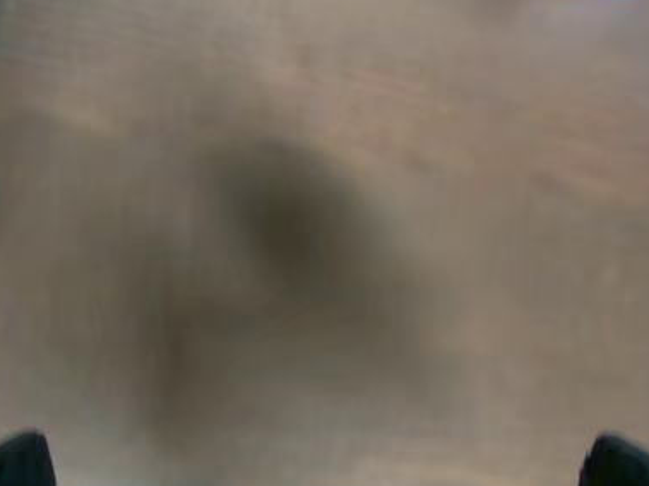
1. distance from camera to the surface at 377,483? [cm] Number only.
26.6
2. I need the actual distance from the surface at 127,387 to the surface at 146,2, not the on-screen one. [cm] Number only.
23.7
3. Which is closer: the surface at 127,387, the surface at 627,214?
surface at 127,387
